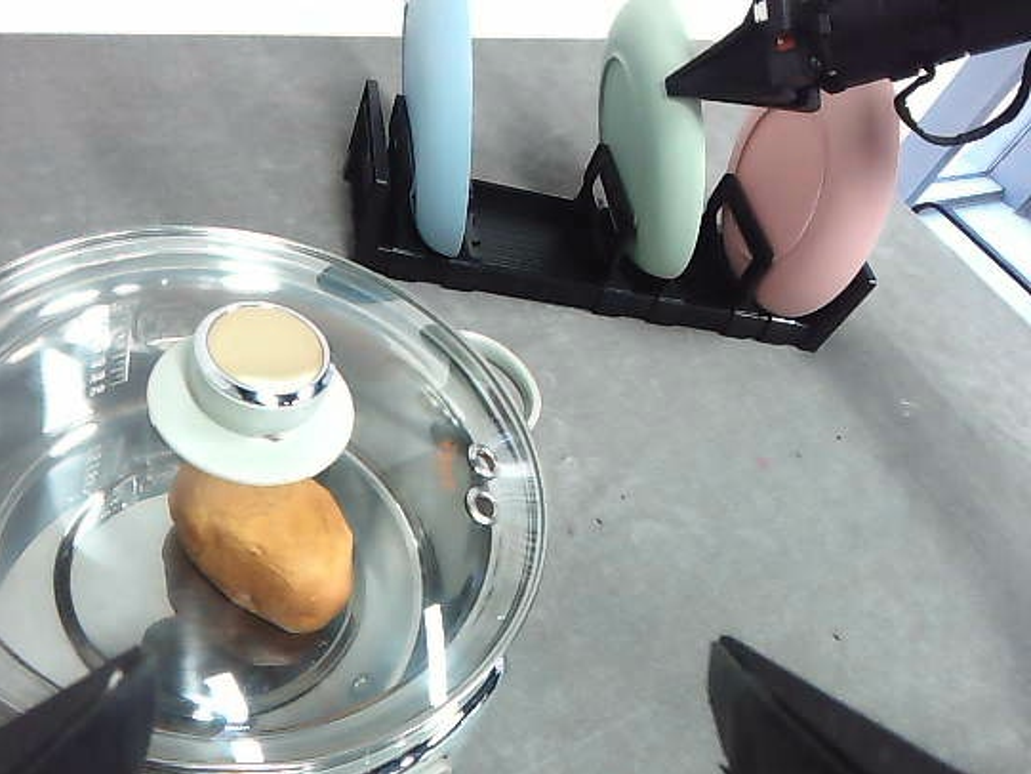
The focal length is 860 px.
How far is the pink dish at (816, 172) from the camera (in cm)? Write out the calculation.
Physical size: about 10.8 cm
Edge pixels: (757, 215), (894, 187)
Size in the image = sqrt((894 - 757)^2 + (215 - 187)^2) = 140 px
Depth = focal length * physical size / size in the image = 860 * 10.8 / 140 = 66.3 cm
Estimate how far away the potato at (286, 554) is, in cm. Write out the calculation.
Physical size: about 7.3 cm
Edge pixels: (180, 541), (350, 562)
Size in the image = sqrt((350 - 180)^2 + (562 - 541)^2) = 171 px
Depth = focal length * physical size / size in the image = 860 * 7.3 / 171 = 36.7 cm
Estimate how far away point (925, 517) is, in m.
0.656
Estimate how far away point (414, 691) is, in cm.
30.2
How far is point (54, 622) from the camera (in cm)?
36.3
